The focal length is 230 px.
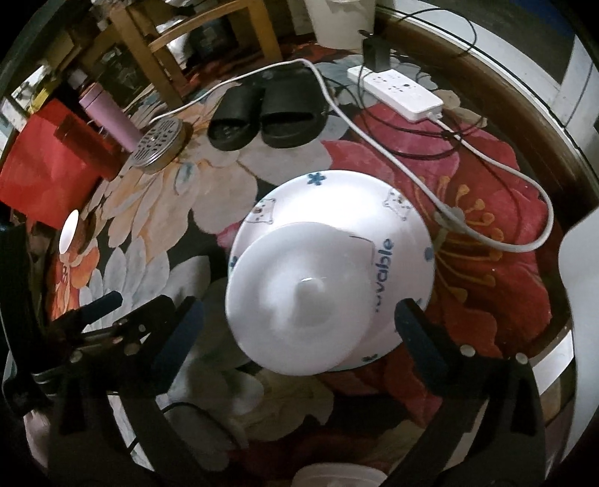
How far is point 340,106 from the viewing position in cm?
34.7

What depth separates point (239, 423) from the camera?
0.633ft

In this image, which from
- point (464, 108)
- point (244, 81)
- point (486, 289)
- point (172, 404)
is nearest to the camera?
point (486, 289)

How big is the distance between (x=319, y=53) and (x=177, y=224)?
52.4 centimetres

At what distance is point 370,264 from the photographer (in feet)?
0.683

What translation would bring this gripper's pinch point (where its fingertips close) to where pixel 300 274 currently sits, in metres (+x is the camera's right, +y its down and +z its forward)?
(0.003, -0.010, 0.040)

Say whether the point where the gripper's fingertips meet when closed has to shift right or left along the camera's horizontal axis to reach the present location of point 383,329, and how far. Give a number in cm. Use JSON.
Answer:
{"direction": "right", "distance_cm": 7.4}

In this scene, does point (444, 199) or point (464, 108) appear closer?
point (444, 199)

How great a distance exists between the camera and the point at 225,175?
1.099 ft

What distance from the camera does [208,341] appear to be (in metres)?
0.244

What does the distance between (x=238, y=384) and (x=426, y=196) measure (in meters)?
0.320

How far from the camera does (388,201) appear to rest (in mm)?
207

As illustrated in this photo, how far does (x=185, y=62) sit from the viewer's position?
592 mm

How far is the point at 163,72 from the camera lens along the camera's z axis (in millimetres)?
363

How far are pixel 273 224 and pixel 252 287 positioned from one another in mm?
90

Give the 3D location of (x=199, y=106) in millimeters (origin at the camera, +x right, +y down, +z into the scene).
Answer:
(-231, -317, 451)

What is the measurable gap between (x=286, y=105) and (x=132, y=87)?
2.576 ft

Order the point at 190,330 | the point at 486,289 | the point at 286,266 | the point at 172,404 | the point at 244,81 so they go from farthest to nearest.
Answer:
the point at 244,81 > the point at 172,404 > the point at 486,289 > the point at 286,266 > the point at 190,330

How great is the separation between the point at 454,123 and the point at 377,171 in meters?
0.197

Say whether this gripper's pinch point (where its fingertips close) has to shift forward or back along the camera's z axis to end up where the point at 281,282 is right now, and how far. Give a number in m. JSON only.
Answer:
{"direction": "forward", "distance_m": 0.041}

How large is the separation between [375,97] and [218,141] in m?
0.291

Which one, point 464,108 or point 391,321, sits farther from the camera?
point 464,108

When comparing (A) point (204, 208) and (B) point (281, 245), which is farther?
(A) point (204, 208)

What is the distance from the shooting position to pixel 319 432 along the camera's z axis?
0.557 ft

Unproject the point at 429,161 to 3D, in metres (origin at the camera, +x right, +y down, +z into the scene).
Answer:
(0.189, -0.109, 0.272)

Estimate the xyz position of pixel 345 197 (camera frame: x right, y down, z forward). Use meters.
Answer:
(0.051, -0.042, 0.228)

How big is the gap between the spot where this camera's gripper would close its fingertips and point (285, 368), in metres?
0.048
